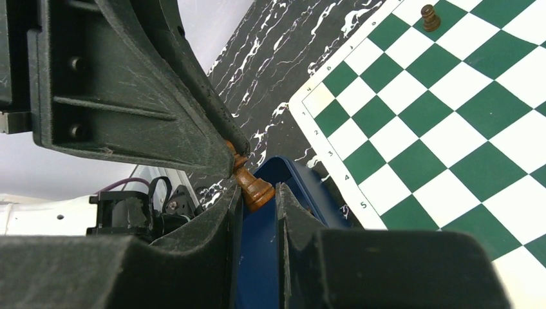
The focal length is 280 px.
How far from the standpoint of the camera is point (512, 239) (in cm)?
20.2

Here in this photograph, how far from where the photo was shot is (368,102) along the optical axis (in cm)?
31.2

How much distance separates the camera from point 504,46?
0.785 ft

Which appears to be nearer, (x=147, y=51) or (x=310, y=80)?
(x=147, y=51)

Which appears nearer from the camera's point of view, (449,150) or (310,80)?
(449,150)

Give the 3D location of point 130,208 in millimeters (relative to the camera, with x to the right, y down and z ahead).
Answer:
(-188, 68, 364)

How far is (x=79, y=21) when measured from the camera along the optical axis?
0.115 metres

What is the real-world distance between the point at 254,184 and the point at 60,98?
0.297 feet

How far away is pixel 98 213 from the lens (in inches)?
13.63

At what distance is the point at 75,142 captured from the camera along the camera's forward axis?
5.02 inches

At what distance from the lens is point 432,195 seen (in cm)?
24.4

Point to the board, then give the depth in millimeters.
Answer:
(451,129), 248 millimeters

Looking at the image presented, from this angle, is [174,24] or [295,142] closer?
[174,24]

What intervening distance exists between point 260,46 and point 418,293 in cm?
50.2

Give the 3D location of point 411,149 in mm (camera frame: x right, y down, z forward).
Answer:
(132, -8, 266)

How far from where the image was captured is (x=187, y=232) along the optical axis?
8.1 centimetres

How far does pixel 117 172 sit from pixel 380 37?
64.1cm

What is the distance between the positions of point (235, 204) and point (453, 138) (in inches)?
8.57
